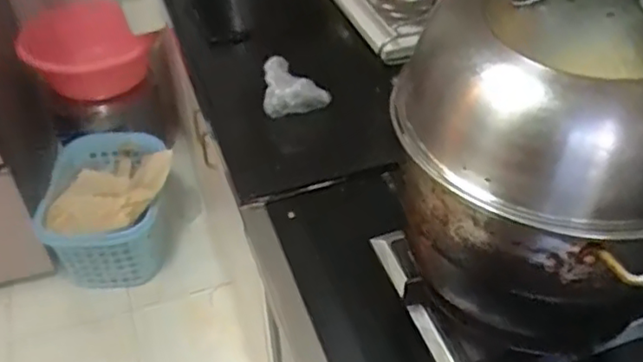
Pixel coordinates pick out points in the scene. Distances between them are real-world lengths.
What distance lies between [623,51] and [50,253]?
1.493 metres

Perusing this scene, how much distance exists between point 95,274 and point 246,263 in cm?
42.0

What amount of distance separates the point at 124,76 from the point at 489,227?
142.0 centimetres

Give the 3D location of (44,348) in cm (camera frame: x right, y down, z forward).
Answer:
(-77.4, 46.9, 175.8)

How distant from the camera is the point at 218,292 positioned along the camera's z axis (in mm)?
1675

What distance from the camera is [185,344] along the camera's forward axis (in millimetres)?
1749

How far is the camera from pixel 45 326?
1742 mm

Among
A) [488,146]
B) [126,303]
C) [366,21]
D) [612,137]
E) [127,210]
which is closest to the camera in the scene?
[612,137]

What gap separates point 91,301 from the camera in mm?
1721

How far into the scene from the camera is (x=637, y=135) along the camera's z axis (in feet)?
1.567

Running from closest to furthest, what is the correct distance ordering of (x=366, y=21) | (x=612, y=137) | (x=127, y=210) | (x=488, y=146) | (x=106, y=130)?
1. (x=612, y=137)
2. (x=488, y=146)
3. (x=366, y=21)
4. (x=127, y=210)
5. (x=106, y=130)

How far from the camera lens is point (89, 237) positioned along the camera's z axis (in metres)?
1.608

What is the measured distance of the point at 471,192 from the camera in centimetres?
49.8

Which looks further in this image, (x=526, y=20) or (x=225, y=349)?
(x=225, y=349)

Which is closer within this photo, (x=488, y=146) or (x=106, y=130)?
(x=488, y=146)

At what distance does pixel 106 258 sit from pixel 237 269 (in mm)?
345

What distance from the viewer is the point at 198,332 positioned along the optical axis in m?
1.730

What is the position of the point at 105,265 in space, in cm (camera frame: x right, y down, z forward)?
(-57.2, 22.3, 166.3)

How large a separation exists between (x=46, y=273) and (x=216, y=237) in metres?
0.484

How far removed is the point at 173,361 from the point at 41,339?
1.223 feet

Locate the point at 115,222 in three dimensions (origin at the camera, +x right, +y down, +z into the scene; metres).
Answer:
(-0.529, 0.106, 1.616)

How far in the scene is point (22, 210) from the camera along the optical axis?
1.594 metres

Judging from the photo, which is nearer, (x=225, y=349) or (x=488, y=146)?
(x=488, y=146)
